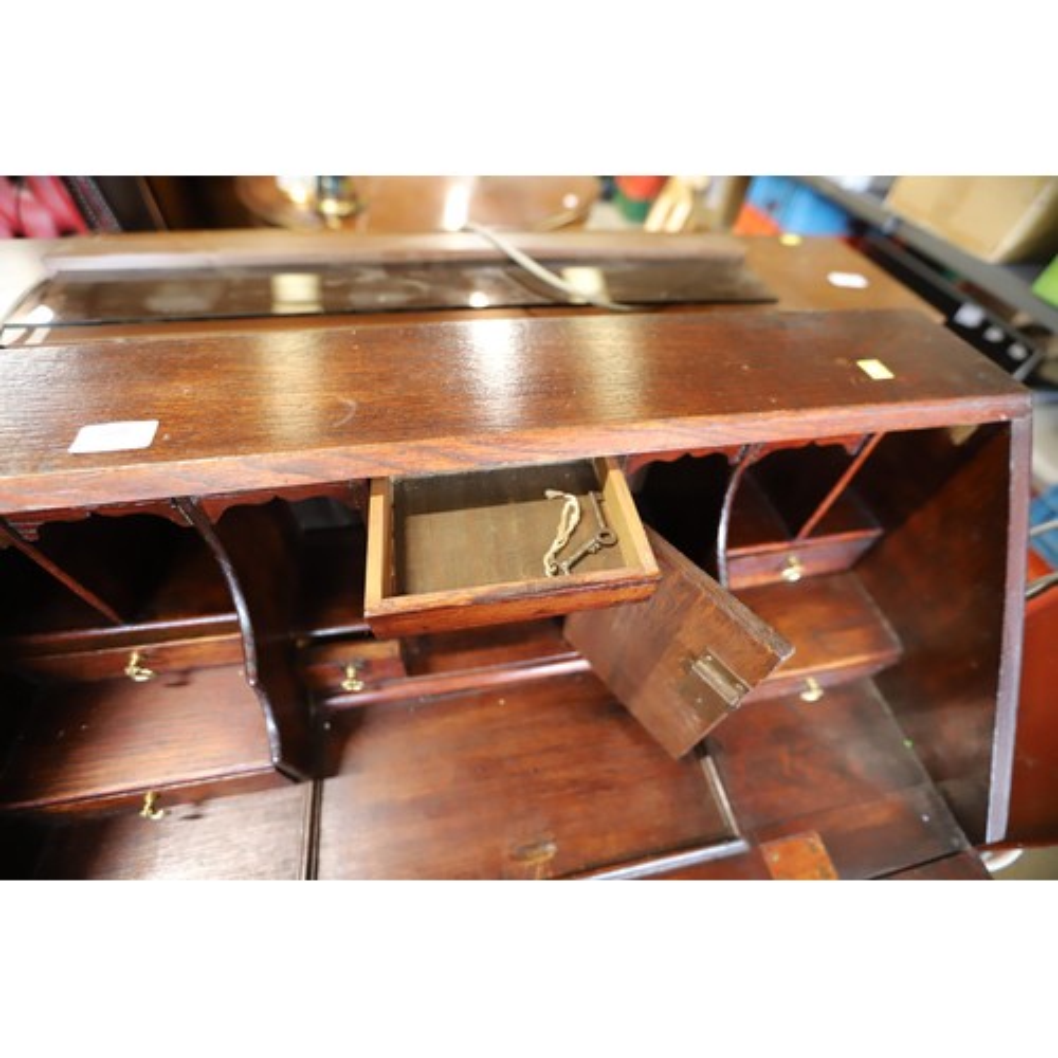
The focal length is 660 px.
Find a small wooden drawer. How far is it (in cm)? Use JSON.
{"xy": [498, 549], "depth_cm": 43.5}
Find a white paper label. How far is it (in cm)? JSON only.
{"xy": [115, 436], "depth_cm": 38.3}
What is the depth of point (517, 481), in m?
0.472
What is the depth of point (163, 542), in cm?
53.0
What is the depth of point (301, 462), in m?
0.381
